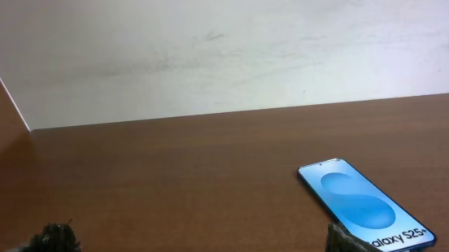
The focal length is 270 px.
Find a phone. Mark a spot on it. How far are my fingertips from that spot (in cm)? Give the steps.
Where the fingertips would meet: at (202, 240), depth ≈ 9.5 cm
Phone: at (373, 218), depth ≈ 29.1 cm
Forward = object depth − fingertip depth = 29.1 − 9.5 = 19.6 cm
Right of the fingertips ≈ 18.8 cm
Down from the fingertips ≈ 4.5 cm
Total distance = √(forward² + right² + down²) = √(19.6² + 18.8² + 4.5²) = 27.5 cm
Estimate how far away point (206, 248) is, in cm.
30.0
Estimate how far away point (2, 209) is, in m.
0.418
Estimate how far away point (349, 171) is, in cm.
36.2
